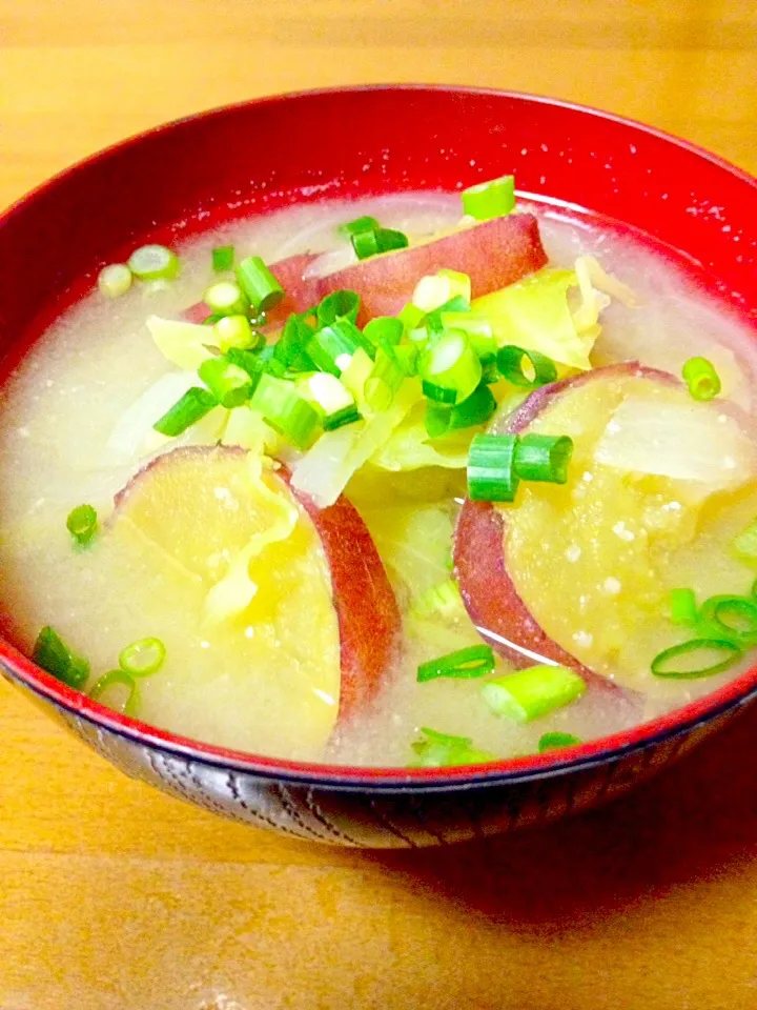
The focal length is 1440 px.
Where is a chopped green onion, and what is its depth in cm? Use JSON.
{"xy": [533, 691], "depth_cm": 19.2}
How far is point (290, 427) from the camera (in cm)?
20.3
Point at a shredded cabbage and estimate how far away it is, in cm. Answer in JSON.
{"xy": [258, 542], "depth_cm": 19.5}
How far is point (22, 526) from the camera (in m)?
0.218
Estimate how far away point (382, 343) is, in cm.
21.0
